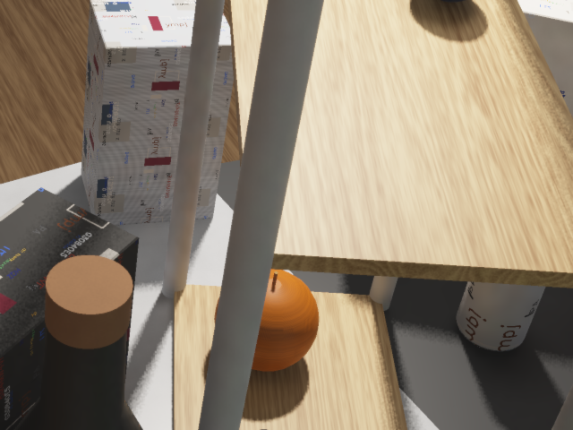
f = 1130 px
the depth at the point at 192,214? Answer in a sentence.
That's 777 mm.
Please tell me the depth of the box seen at 145,109 as seen from the camera. Tell me briefly.
Roughly 813 mm from the viewpoint.
How far from the camera would you say the point at 475,133 is? Answer in a sentence.
I'd say 495 mm.
Find the distance between the point at 78,120 and the camera. Tell me briefly.
Roughly 2554 mm.
Depth to the point at 11,90, please. Tell me briefly.
Around 2602 mm.
